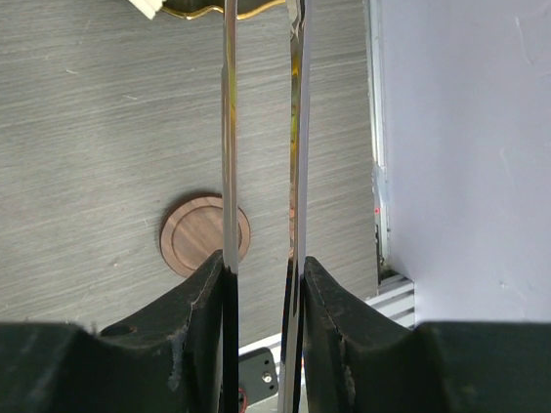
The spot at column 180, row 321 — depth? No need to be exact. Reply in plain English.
The range from the camera to the spot at column 180, row 321 is 3 in.
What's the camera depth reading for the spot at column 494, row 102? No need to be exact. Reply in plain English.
The scene depth at the spot at column 494, row 102 is 13 in.
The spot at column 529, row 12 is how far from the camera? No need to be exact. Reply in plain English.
The scene depth at the spot at column 529, row 12 is 12 in.
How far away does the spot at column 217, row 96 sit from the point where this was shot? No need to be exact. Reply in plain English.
Looking through the camera, the spot at column 217, row 96 is about 14 in away.
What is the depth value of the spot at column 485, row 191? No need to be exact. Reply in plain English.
From the look of it, the spot at column 485, row 191 is 15 in from the camera.
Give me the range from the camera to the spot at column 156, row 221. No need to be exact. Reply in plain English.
The depth of the spot at column 156, row 221 is 14 in.
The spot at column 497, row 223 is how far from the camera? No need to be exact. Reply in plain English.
Looking through the camera, the spot at column 497, row 223 is about 14 in away.
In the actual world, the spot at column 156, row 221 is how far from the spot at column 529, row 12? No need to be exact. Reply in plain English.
The spot at column 156, row 221 and the spot at column 529, row 12 are 14 in apart.
